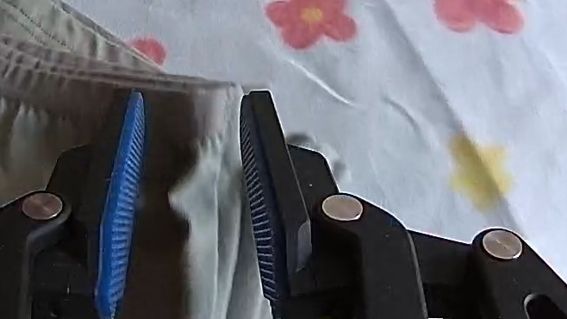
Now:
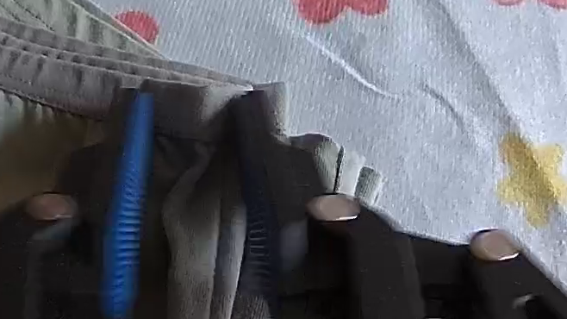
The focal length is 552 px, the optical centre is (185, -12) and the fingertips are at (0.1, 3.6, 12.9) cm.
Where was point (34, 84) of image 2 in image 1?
[57, 99]
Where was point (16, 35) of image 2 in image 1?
[45, 58]
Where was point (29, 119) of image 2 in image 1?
[52, 130]
